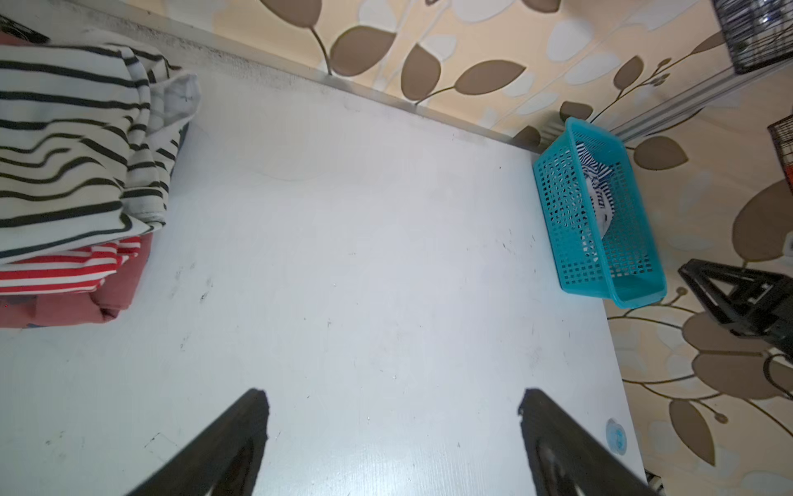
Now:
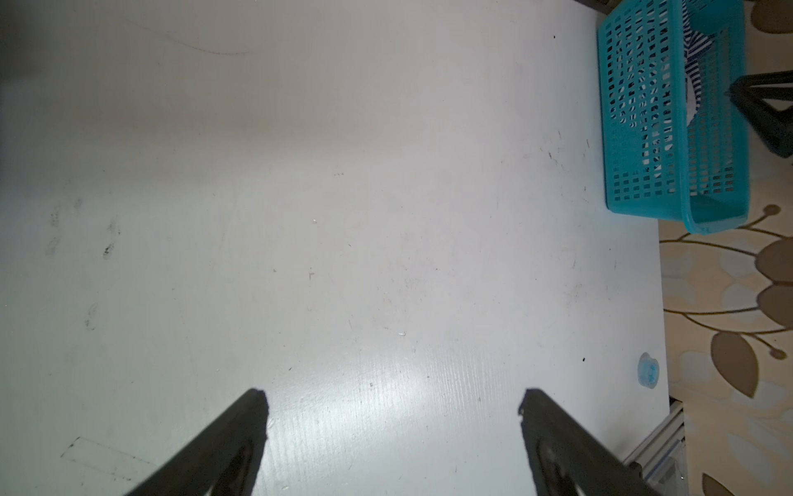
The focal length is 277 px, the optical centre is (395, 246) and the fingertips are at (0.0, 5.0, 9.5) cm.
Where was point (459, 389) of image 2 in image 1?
[440, 432]
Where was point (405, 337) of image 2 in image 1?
[397, 380]
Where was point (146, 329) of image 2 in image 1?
[216, 354]
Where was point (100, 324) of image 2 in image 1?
[189, 348]
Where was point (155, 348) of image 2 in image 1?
[219, 369]
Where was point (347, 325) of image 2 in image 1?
[351, 365]
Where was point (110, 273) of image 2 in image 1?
[202, 312]
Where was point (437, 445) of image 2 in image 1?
[423, 485]
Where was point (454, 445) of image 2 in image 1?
[438, 487]
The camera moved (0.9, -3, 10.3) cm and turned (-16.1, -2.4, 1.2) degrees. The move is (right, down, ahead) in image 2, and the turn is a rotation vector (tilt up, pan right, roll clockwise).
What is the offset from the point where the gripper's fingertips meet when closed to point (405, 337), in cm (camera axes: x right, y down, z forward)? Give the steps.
In image 1: (397, 380)
Lens distortion: small, but non-square pixels can throw off triangulation
Estimated depth ≈ 27.7 cm
Right of the camera ≈ 1.0 cm
Down from the camera ≈ 8.5 cm
Offset = (right, down, depth) - fingertips = (1.0, 8.5, 27.7) - (0.0, 5.0, 9.5) = (1.0, 3.5, 18.2) cm
Would closing now pinch that exact spot? no
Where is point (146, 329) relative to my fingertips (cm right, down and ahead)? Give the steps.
In image 1: (216, 354)
Lens distortion: small
With the camera's turn undone = (216, 354) rotated by (16.1, 2.4, -1.2) degrees = (244, 273)
Parallax in x = 244 - 146 = 98 px
Pixels from centre = 244 - 395 = -151 px
Depth = (focal length × move right - pixels from centre × move ahead) / parallax = (277 × 0.9 - (-151) × 10.3) / 98 = (249.3 - (-1555.3)) / 98 = 1804.6 / 98 = 18.4 cm
Right of the camera ≈ -16.6 cm
Down from the camera ≈ 5.2 cm
Offset = (right, down, depth) - fingertips = (-16.6, 5.2, 18.4) - (0.0, 5.0, 9.5) = (-16.6, 0.2, 8.9) cm
Would closing now pinch that exact spot? no
